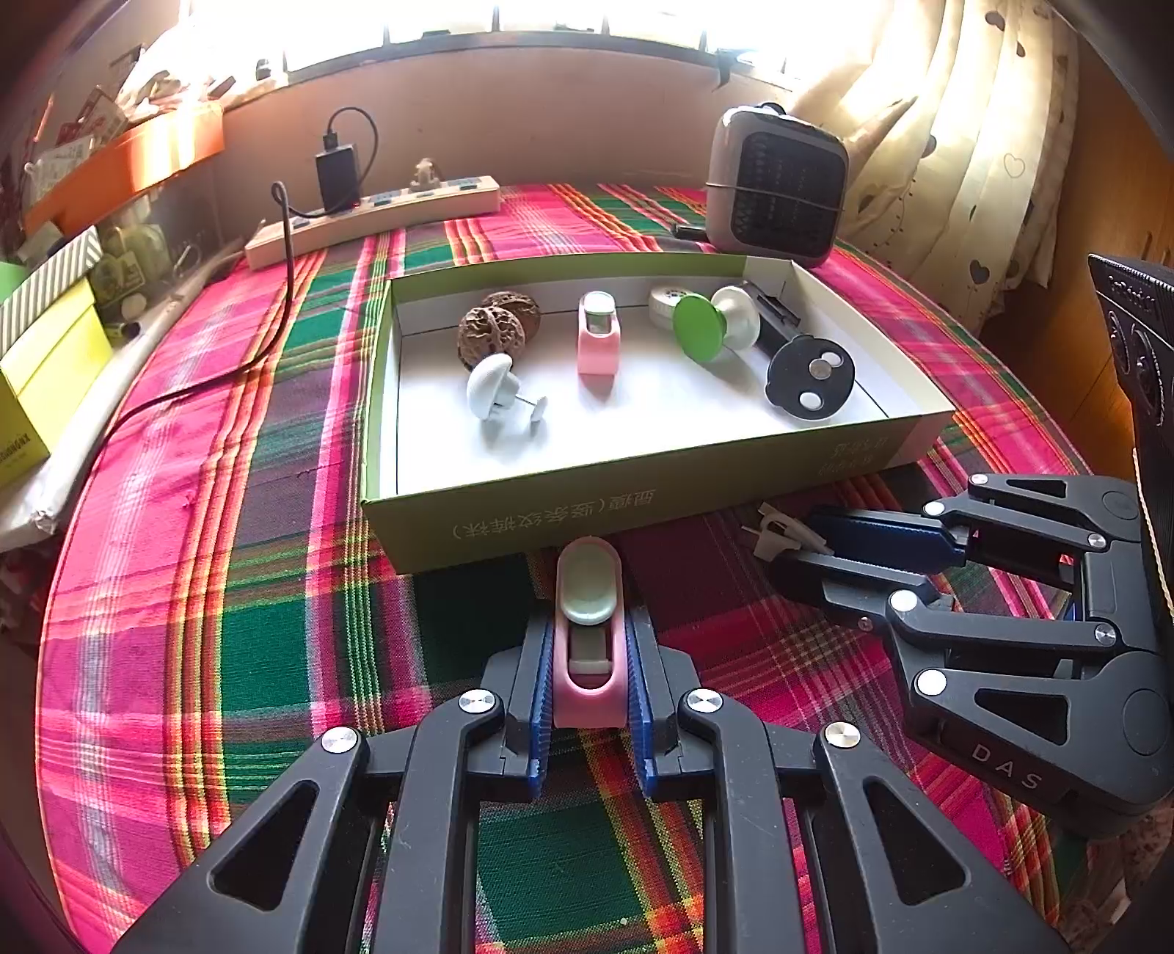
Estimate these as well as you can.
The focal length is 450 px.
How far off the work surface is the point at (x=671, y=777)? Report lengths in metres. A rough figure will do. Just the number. 0.04
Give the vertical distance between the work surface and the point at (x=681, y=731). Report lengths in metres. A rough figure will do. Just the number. 0.04
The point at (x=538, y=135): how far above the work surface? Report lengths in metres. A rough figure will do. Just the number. 0.06
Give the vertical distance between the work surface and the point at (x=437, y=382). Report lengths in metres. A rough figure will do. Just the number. 0.00
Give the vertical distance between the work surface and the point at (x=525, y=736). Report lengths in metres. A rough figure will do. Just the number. 0.04
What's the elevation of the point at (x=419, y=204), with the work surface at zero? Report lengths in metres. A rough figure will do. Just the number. 0.02
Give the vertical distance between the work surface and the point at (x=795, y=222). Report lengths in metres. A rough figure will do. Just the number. 0.05
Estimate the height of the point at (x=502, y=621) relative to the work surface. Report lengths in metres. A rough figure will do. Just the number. 0.00
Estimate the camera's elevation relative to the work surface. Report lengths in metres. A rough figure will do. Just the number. 0.12
